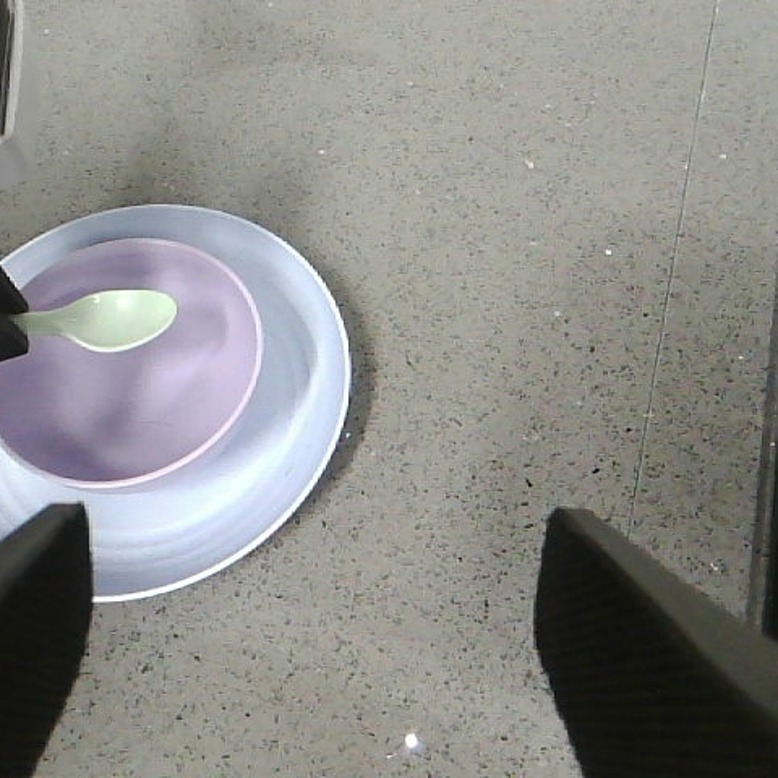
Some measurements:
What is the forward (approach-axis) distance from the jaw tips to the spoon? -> 27.6 cm
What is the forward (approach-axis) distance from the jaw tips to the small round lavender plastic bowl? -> 26.9 cm
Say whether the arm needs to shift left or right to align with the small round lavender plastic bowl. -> Left
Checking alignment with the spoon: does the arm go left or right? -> Left
